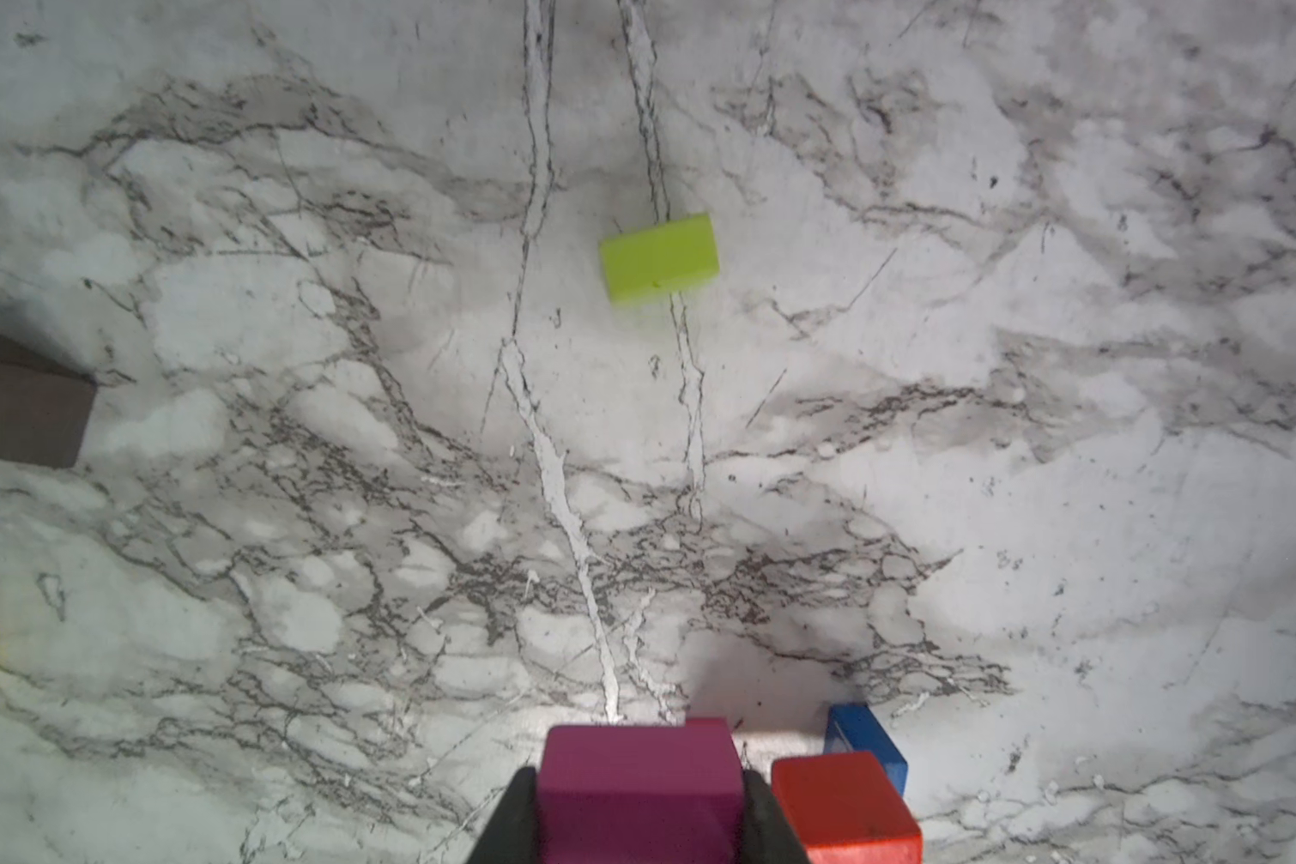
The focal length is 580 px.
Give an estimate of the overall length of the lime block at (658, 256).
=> The longest visible dimension of the lime block at (658, 256) is 3.1cm.
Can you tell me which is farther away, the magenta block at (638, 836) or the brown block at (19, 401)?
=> Given the magenta block at (638, 836) and the brown block at (19, 401), the farther one from the lens is the brown block.
